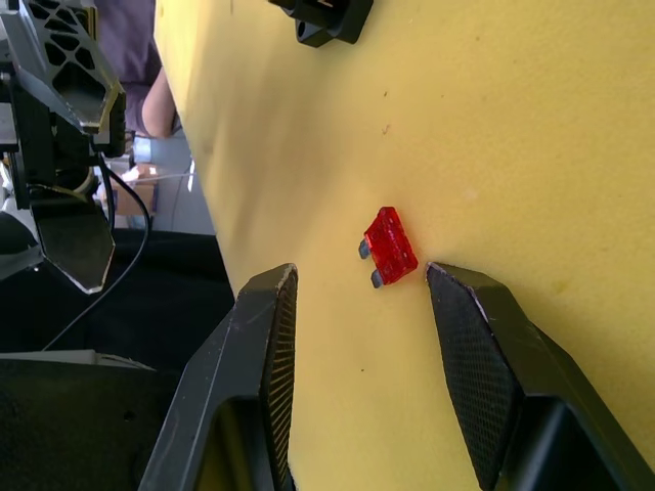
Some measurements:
| the red fuse at (x=390, y=246) distance from lens | 11.3 cm |
| the surface at (x=95, y=59) depth | 12.2 cm |
| range to the surface at (x=643, y=394) | 6.7 cm |
| closest to lens, the surface at (x=361, y=274) or the surface at (x=527, y=351) | the surface at (x=527, y=351) |
| depth at the surface at (x=104, y=396) | 22.9 cm |
| the surface at (x=395, y=226) depth (from camera) | 11.3 cm |
| viewer distance to the surface at (x=450, y=28) | 10.0 cm |
